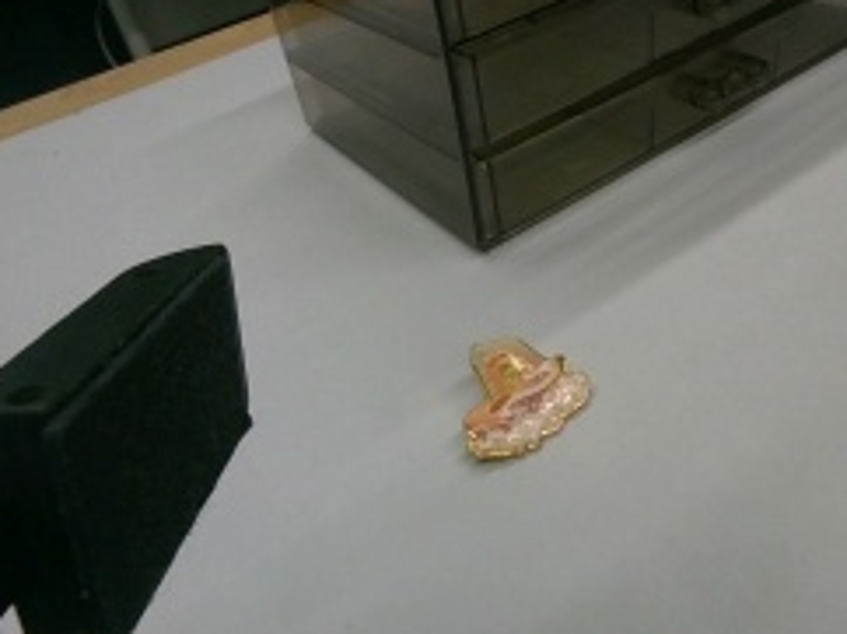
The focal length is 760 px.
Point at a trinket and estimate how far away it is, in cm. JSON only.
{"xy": [526, 401], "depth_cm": 20.1}
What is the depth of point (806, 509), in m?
0.176
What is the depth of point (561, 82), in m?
0.245
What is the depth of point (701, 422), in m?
0.198
